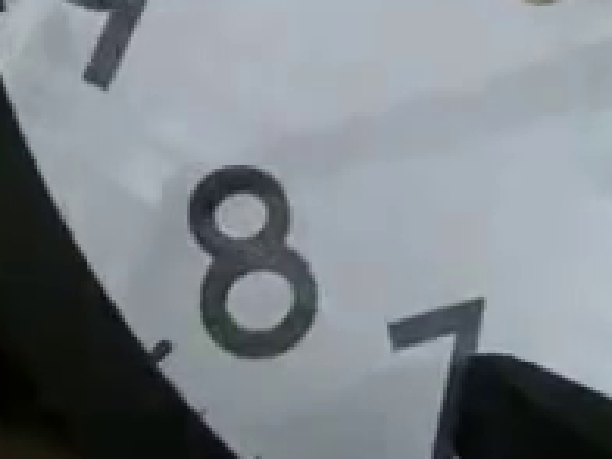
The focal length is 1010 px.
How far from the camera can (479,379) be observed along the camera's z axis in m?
0.109

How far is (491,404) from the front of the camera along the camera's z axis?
105 millimetres

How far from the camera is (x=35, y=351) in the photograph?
0.091 m

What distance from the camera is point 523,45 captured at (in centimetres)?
15.5

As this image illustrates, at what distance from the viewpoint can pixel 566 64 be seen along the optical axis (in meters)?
0.159
